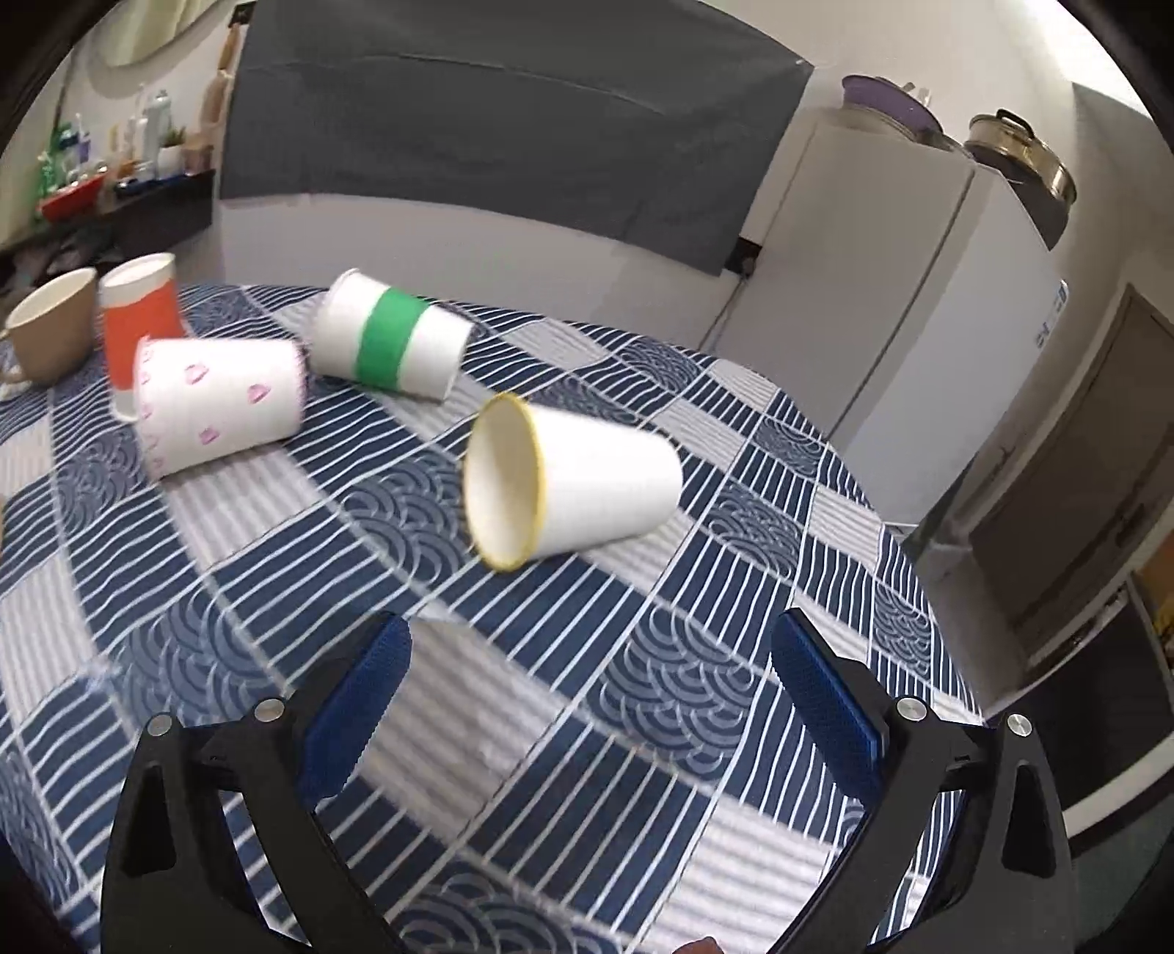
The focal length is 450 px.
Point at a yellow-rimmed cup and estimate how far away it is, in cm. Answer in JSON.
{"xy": [587, 492], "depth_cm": 18.3}
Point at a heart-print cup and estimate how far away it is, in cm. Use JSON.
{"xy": [219, 410], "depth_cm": 15.8}
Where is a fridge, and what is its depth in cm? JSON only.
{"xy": [916, 309], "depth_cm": 51.7}
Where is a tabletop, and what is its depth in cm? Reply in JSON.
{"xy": [660, 734], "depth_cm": 17.1}
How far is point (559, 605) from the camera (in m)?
0.203
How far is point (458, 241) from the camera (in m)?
0.787
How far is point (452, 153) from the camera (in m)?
0.653
